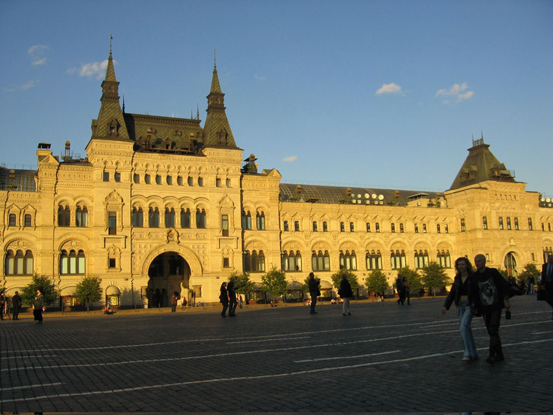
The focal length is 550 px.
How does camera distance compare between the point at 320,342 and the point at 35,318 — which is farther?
the point at 35,318

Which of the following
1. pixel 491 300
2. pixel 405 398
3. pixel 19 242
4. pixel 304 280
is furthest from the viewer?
pixel 304 280

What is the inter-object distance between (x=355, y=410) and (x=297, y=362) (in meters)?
4.26

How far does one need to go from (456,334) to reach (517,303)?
19.3 meters

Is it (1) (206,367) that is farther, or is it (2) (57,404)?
(1) (206,367)

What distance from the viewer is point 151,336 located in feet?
66.5

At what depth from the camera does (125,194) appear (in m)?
60.3

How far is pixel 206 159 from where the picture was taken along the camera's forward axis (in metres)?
64.6

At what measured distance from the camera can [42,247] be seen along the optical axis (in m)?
56.8

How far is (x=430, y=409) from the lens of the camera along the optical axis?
796 centimetres

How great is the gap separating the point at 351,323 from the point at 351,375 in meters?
11.3

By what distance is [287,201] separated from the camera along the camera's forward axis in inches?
2884

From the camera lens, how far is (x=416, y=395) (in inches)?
346

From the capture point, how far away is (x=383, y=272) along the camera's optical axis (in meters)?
77.9

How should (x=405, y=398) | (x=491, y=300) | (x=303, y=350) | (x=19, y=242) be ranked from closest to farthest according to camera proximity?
(x=405, y=398), (x=491, y=300), (x=303, y=350), (x=19, y=242)

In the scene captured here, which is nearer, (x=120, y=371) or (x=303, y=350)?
(x=120, y=371)

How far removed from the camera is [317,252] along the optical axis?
243ft

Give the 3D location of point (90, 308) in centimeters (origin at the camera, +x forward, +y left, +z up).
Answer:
(5666, 1930, -1045)

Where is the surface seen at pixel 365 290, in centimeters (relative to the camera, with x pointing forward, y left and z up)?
(7556, -1228, -1143)

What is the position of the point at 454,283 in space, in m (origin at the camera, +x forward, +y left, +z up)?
(12.15, -3.96, -1.69)

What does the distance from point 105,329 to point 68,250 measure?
36.0m

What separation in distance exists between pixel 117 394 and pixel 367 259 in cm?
6986

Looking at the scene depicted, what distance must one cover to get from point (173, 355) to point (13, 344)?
787 centimetres
